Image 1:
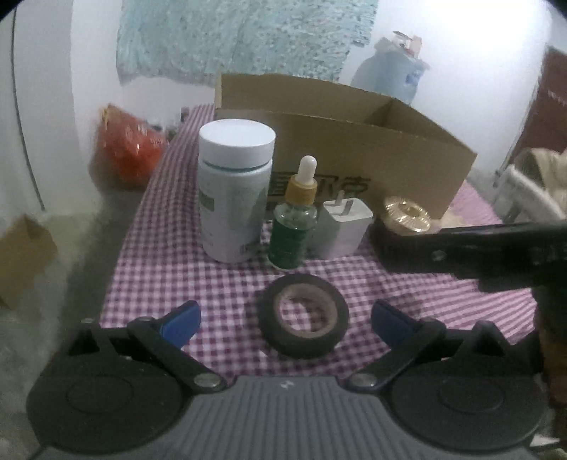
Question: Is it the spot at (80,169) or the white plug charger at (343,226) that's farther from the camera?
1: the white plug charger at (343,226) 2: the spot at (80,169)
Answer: 2: the spot at (80,169)

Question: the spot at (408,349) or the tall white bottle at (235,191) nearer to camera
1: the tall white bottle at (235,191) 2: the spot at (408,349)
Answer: 2: the spot at (408,349)

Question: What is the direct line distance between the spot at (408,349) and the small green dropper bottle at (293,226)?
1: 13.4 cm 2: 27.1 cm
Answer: 1: 13.4 cm

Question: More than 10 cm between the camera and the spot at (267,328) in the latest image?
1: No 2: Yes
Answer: 2: Yes

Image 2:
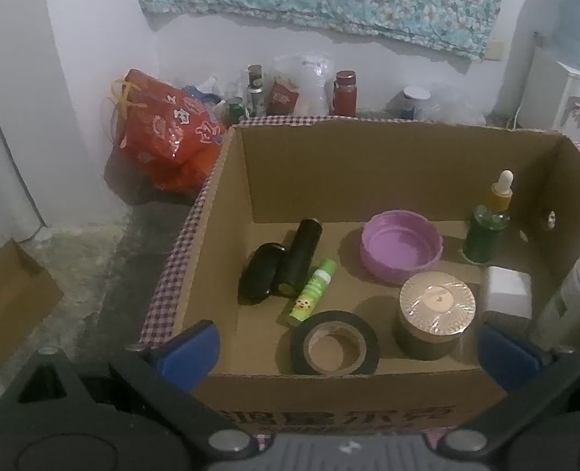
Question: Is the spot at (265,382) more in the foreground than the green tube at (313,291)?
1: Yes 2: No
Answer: 1: Yes

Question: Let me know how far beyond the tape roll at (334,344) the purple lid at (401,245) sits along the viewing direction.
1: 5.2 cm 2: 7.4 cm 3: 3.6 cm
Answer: 2: 7.4 cm

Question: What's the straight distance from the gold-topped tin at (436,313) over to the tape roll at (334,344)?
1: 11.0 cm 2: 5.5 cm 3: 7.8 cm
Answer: 3: 7.8 cm

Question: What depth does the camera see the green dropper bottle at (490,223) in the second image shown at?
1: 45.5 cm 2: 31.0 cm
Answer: 2: 31.0 cm

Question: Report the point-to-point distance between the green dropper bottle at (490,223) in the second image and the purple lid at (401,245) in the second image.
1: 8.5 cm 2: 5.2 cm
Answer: 1: 8.5 cm

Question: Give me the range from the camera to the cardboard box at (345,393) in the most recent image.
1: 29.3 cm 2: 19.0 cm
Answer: 2: 19.0 cm

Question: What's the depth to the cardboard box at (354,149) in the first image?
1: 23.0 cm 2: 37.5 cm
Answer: 1: 23.0 cm

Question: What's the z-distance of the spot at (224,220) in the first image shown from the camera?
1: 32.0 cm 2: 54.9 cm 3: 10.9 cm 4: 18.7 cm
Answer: 4: 18.7 cm

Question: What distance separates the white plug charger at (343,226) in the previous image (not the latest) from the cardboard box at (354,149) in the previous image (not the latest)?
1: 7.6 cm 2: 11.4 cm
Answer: 1: 7.6 cm

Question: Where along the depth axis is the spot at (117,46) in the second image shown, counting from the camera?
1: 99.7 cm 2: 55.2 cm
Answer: 1: 99.7 cm

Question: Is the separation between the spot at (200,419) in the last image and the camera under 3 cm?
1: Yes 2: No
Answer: 2: No

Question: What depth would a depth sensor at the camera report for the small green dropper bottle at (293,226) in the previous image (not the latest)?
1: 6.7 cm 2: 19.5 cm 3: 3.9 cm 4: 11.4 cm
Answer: 2: 19.5 cm

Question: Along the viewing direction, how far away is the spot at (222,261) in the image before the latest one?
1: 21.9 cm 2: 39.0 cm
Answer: 1: 21.9 cm

